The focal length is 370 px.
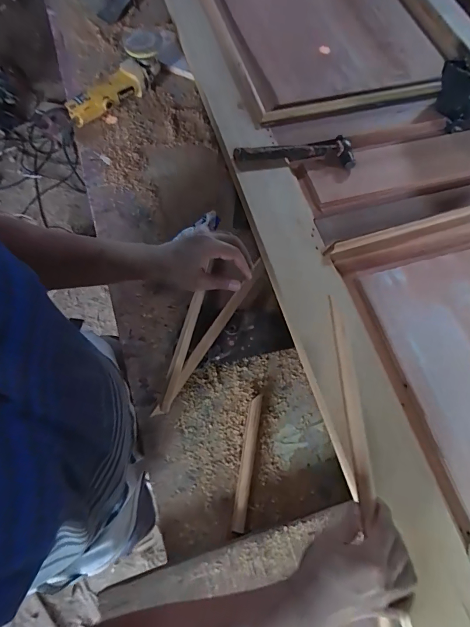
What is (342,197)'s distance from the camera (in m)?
0.751

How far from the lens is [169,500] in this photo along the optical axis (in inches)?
23.62

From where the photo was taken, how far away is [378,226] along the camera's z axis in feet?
2.225

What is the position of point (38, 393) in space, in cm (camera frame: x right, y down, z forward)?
(-15.5, 6.3, 29.0)

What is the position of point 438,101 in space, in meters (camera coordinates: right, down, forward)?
(0.454, -0.472, 0.818)

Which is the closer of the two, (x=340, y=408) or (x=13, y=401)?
(x=13, y=401)

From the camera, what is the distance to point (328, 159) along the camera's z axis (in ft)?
2.513

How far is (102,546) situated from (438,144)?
100.8 cm

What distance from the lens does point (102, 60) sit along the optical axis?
1.058 m

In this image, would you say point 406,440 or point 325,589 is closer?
point 325,589

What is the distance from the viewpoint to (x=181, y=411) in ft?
2.155

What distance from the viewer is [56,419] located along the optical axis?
0.307 m

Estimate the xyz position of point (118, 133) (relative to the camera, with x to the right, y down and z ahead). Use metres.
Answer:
(-0.299, -0.460, 0.936)

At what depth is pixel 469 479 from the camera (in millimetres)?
541

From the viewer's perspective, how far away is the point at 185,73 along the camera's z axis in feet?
3.353

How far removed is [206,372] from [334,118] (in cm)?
62.8

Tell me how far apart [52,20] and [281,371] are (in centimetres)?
129.6

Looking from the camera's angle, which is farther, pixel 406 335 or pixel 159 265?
pixel 406 335

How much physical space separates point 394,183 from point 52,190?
1900mm

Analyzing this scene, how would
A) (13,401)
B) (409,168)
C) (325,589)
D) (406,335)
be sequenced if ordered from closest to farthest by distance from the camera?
(13,401)
(325,589)
(406,335)
(409,168)

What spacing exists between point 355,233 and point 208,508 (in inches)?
21.18

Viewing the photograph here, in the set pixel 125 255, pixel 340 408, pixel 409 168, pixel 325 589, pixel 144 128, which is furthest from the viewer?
pixel 144 128

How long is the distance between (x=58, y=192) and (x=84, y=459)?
2.052 m
